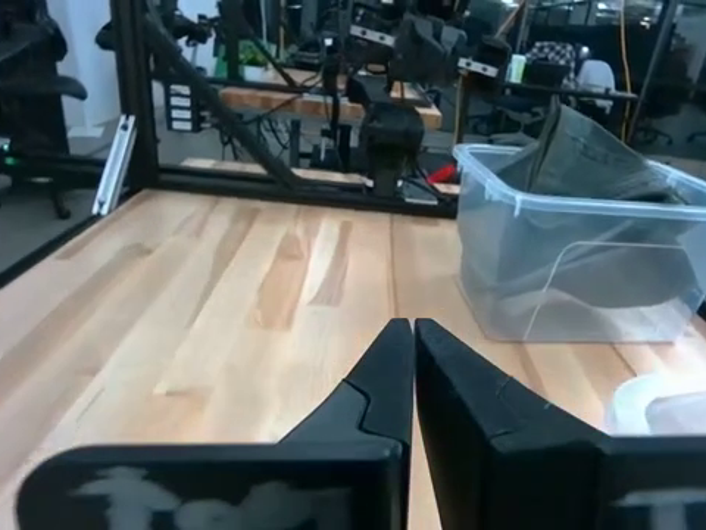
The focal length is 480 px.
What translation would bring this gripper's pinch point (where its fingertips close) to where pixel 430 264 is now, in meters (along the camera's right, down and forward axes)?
(0.080, -0.020, 0.480)

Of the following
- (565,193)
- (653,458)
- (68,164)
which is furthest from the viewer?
(68,164)

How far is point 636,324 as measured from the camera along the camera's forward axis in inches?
18.22

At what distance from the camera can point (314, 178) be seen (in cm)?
78.2

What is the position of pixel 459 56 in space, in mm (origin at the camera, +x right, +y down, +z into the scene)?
(114, -222, 505)

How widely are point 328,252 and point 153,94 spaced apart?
35.8 centimetres

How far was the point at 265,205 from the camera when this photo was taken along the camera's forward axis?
2.354 feet

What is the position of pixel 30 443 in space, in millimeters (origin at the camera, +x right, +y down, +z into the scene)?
(-206, 114, 313)

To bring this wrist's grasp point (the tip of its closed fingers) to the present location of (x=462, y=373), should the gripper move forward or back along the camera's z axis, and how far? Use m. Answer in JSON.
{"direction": "back", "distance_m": 0.031}

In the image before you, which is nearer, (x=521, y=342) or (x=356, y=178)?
(x=521, y=342)

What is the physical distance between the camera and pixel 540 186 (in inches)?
19.59

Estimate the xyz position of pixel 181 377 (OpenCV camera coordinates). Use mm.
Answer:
(-132, 87, 376)

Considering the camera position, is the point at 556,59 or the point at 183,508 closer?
the point at 183,508

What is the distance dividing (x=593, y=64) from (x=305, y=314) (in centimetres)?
466.8

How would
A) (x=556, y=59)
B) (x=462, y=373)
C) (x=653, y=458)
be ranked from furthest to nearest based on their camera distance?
(x=556, y=59), (x=462, y=373), (x=653, y=458)

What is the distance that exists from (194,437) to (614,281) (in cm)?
37.8

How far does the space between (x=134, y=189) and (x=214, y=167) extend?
0.164 metres

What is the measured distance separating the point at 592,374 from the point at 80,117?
132.91 inches

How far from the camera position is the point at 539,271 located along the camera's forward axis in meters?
0.419

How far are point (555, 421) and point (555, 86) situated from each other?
15.240 feet

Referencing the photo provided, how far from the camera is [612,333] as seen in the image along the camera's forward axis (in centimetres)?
46.5

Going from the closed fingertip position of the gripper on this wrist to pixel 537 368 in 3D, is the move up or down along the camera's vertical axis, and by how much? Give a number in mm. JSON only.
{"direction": "down", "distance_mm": 75}

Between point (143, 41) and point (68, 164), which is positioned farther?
point (68, 164)

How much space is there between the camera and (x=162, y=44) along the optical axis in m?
0.653

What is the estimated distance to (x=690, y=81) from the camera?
3.981 meters

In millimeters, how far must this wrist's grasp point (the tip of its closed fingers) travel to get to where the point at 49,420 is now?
324

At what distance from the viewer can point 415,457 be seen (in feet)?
1.058
